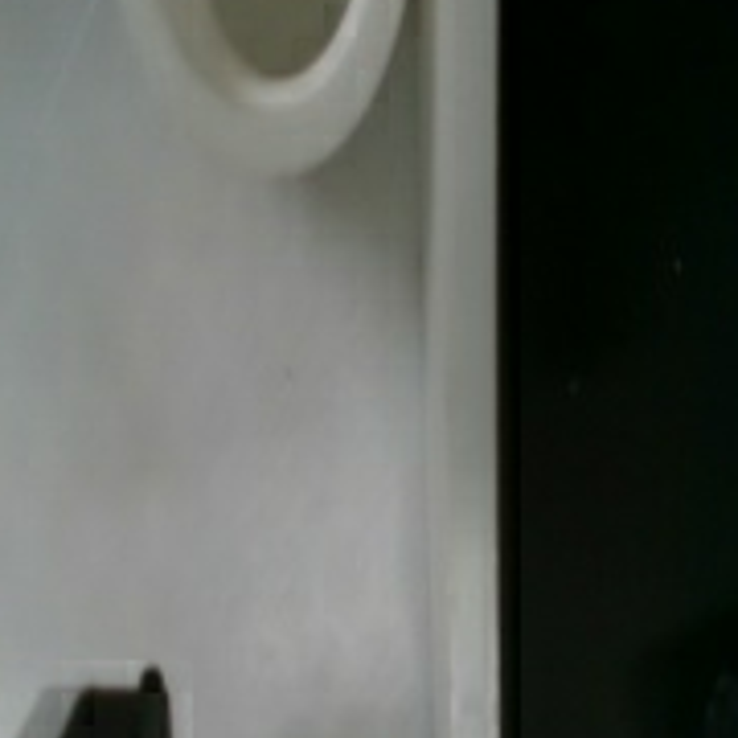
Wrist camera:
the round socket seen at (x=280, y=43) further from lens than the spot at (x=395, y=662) no
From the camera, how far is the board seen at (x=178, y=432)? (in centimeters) around 10.8 cm
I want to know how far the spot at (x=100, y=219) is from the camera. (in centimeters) around 10.2 cm
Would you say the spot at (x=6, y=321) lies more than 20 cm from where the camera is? no
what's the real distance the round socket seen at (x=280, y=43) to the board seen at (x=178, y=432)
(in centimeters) around 3.9 cm
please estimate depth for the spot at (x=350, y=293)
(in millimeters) around 105 mm
